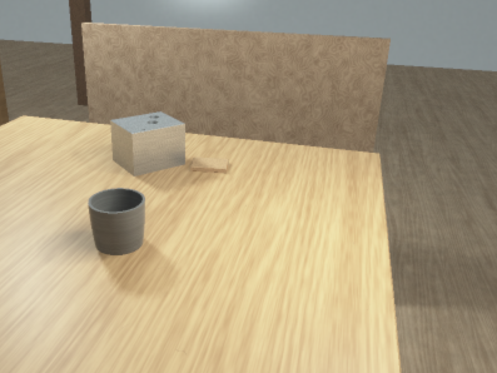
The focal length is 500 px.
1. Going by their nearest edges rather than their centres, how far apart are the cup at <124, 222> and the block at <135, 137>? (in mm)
About 180 mm
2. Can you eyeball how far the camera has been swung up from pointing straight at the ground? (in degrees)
About 65 deg
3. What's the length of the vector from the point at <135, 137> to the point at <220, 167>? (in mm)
About 160 mm
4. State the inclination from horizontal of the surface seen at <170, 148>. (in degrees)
About 90 deg
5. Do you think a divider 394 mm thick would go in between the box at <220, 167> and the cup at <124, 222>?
No
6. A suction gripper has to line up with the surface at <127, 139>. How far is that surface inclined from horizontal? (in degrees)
About 89 deg
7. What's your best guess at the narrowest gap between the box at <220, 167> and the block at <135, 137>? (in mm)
About 14 mm
